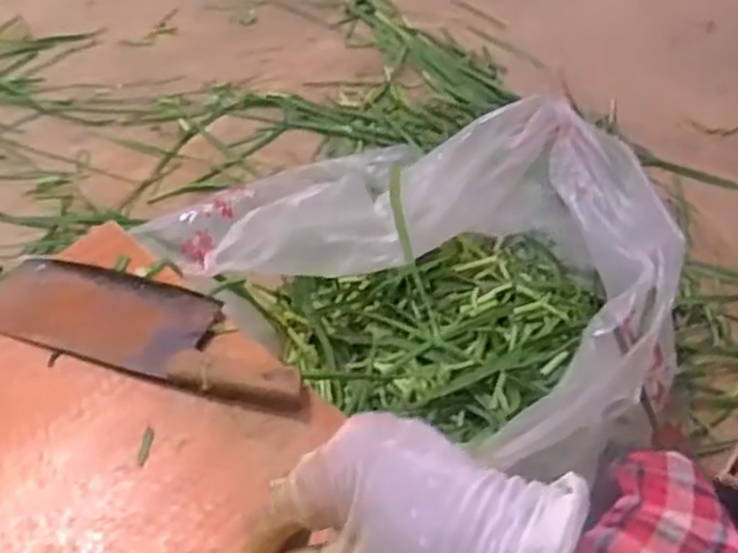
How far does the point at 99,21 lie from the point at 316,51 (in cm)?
38.5

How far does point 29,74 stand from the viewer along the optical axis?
132.2 centimetres

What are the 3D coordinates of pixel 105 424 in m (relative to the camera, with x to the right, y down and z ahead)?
(-0.201, 0.113, 0.623)

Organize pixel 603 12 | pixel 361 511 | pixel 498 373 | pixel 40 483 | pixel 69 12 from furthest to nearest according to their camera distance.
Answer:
pixel 603 12 > pixel 69 12 > pixel 498 373 > pixel 40 483 > pixel 361 511

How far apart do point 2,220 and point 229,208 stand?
1.394 ft

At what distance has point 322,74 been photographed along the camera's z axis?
1.38 meters

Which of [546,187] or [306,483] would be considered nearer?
[306,483]

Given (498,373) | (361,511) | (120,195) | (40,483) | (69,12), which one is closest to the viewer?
(361,511)

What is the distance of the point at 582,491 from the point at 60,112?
1162 millimetres

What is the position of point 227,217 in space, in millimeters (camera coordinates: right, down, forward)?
(-152, -64, 882)

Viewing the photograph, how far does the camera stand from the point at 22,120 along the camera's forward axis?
1253 mm

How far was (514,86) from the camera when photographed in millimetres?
1423

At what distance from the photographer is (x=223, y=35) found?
56.39 inches

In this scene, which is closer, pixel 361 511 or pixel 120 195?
pixel 361 511

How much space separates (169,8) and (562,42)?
3.057 ft

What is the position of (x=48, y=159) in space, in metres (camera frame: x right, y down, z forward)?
(-0.475, -0.174, 1.208)

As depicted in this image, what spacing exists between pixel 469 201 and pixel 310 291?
27.3cm

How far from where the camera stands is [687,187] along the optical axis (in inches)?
49.41

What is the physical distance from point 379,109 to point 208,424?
81.8cm

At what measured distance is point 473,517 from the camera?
30.0 centimetres

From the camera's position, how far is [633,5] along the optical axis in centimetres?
185.8

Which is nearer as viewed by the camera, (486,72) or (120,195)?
(120,195)

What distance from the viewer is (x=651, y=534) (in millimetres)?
286
